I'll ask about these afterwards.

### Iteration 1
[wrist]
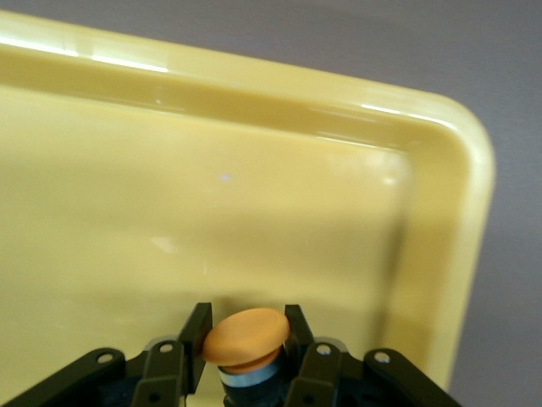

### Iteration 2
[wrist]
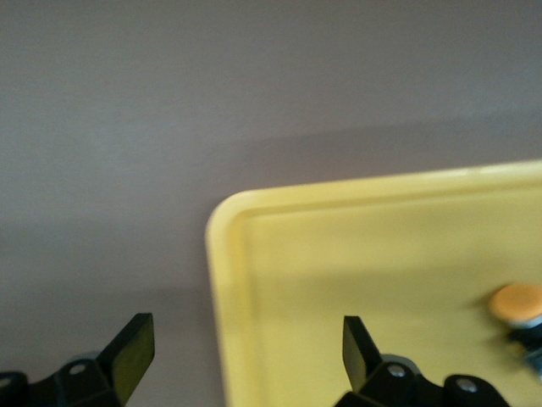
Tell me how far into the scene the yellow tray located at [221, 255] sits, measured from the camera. 25.9cm
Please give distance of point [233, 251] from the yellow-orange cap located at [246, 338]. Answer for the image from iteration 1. 5.2cm
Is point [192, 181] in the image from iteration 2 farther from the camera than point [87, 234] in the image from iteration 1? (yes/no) Yes
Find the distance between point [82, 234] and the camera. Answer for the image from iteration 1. 16.0cm
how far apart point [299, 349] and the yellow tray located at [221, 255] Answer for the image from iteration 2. 11.5cm
